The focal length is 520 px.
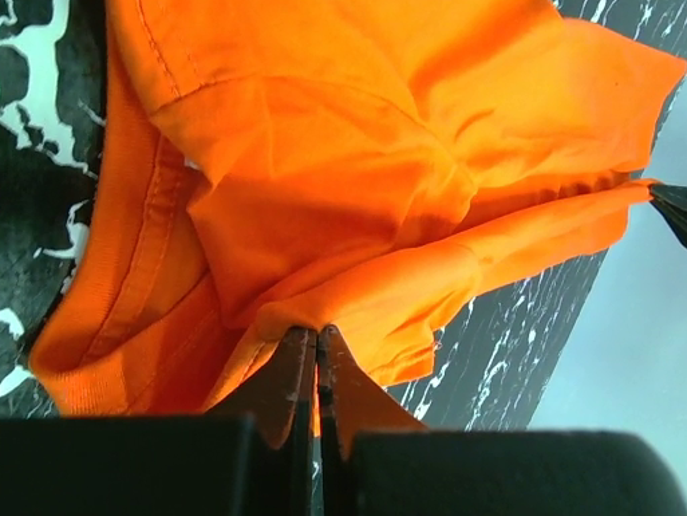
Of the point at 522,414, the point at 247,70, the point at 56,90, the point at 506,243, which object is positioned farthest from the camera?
the point at 522,414

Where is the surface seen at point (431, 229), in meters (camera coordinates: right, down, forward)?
(0.046, -0.015, 0.275)

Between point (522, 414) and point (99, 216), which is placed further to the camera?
point (522, 414)

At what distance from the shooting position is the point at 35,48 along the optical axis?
123 millimetres

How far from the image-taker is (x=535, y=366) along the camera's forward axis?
2.106 ft

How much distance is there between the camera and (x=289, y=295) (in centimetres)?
19.7

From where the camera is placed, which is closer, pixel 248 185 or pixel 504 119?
pixel 248 185

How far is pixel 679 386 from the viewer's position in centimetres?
68.9

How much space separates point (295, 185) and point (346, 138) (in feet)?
0.087

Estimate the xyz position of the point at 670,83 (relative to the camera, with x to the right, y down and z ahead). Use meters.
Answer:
(0.337, -0.180, 0.548)

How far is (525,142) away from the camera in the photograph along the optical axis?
33.6 cm

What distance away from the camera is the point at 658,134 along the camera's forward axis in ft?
2.153

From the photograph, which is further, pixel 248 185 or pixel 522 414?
pixel 522 414

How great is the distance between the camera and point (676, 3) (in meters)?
0.490

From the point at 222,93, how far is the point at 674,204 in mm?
562

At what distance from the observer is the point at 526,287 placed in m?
0.491

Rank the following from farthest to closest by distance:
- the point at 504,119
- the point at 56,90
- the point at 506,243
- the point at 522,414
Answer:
1. the point at 522,414
2. the point at 506,243
3. the point at 504,119
4. the point at 56,90

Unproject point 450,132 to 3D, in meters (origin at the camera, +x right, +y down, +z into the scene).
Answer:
(0.053, -0.063, 0.262)

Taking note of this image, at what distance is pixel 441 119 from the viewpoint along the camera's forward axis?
0.820ft

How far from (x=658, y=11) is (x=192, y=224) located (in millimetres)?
476

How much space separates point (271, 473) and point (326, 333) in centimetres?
8.3

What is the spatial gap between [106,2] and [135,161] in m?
0.044

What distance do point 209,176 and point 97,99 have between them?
3.6 centimetres
